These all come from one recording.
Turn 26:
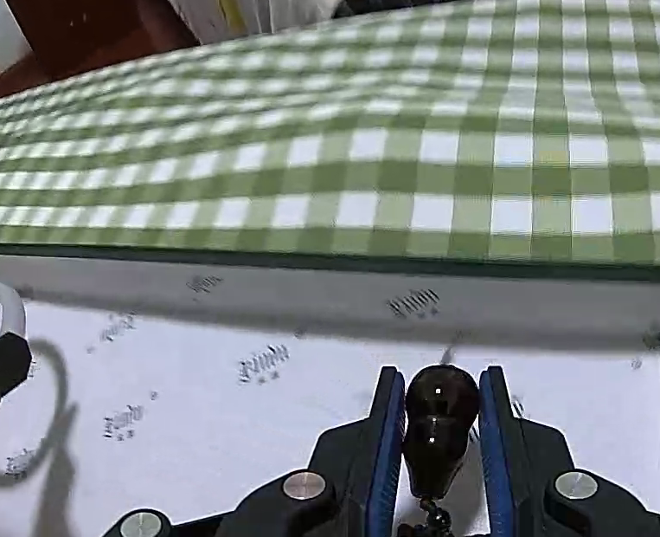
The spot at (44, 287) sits 22.4 cm from the camera.
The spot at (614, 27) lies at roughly 25.7 cm from the camera.
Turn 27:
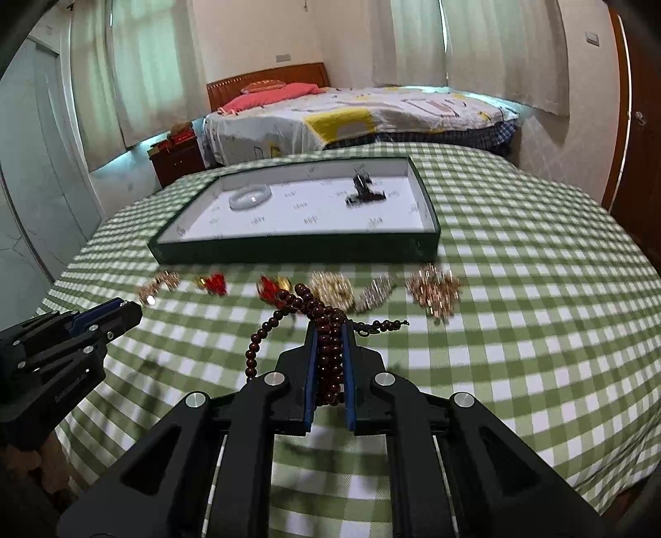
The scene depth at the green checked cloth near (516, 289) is 18.2 cm.
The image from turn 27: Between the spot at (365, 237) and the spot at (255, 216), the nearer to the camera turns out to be the spot at (365, 237).
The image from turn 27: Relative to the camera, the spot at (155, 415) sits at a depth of 13.3 cm.
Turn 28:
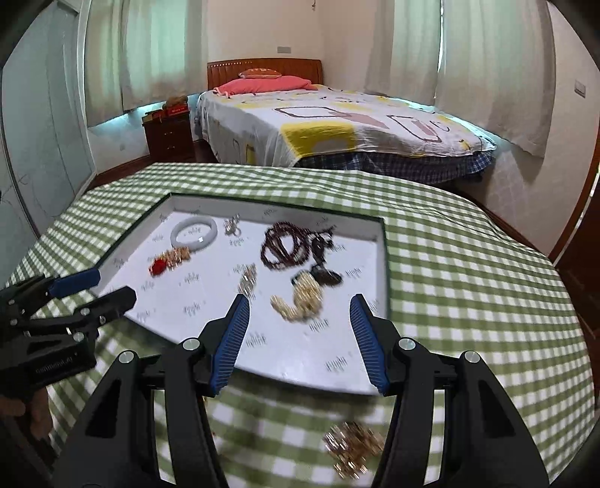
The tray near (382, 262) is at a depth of 23.7 cm.
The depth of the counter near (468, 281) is 24.1 cm.
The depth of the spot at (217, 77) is 183.3 cm.
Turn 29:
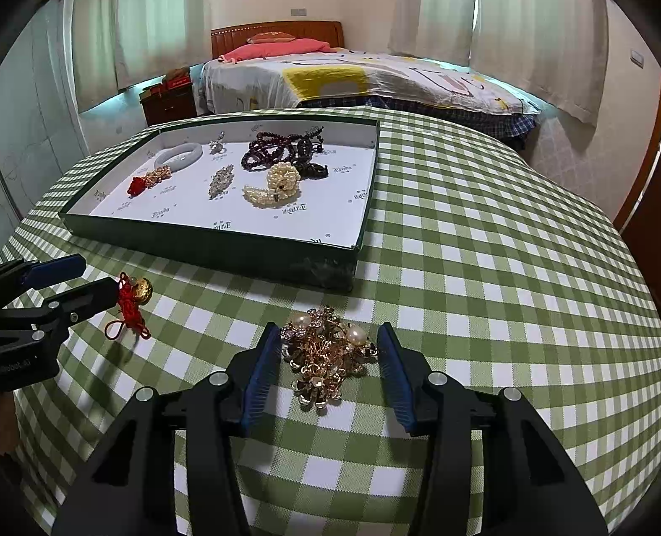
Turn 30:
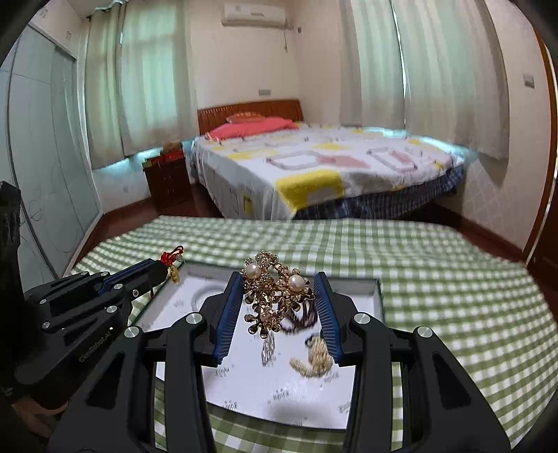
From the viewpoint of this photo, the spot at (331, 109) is 216.2 cm away.
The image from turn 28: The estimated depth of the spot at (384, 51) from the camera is 138.3 cm.
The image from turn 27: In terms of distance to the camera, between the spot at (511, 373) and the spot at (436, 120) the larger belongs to the spot at (436, 120).
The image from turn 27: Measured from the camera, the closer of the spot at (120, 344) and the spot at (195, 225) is the spot at (120, 344).
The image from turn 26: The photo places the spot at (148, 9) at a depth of 193.2 cm.
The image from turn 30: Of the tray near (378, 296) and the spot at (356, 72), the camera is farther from the spot at (356, 72).
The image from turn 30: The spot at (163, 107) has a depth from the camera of 187.2 cm.
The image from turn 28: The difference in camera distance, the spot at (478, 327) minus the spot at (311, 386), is 2.8 cm.
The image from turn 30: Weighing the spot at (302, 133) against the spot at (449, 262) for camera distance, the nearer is the spot at (449, 262).
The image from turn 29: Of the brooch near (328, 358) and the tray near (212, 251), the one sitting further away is the tray.
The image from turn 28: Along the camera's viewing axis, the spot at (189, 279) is 24.1 cm out.
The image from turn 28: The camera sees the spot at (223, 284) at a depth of 23.8 cm.
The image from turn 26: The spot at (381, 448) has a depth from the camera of 9.3 cm.
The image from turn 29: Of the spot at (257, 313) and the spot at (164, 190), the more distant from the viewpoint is the spot at (164, 190).
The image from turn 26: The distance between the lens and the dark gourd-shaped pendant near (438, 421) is 11.1 cm.
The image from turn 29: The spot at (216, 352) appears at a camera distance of 12.1 cm.
